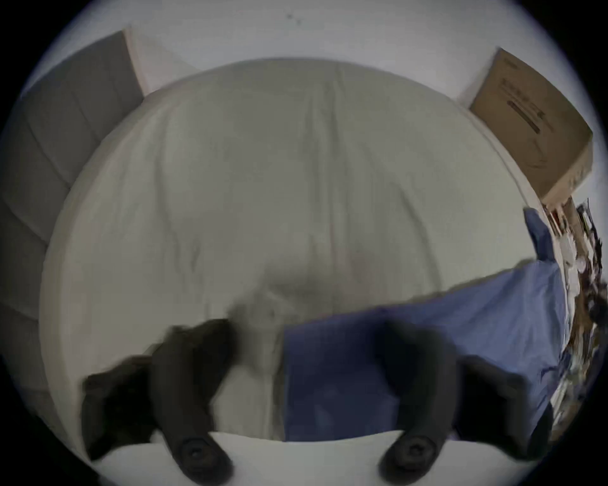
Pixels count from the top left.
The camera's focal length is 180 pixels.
- deeper of the spot at pixel column 291, row 227 and the spot at pixel column 248, row 112: the spot at pixel column 248, row 112
- direct distance the spot at pixel column 201, row 134–the spot at pixel column 244, row 227: 14 cm
- the spot at pixel column 187, row 258–the spot at pixel column 231, row 282 distance: 4 cm
- the spot at pixel column 404, row 263 distance from lens: 10 cm
